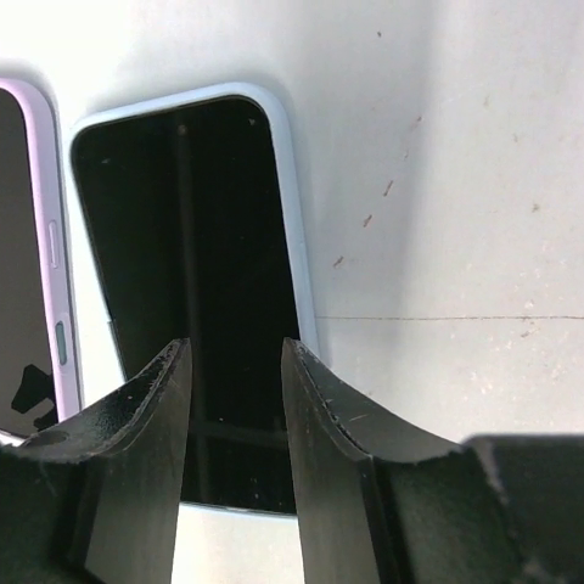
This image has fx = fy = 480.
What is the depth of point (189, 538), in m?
0.218
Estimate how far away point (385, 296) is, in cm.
15.1
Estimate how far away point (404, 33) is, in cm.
12.7
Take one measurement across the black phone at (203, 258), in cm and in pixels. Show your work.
Physical size ~ 15.4 cm
Endpoints: (169, 98), (257, 509)
Size in the image = sqrt((257 - 169)**2 + (509 - 98)**2) = 420 px
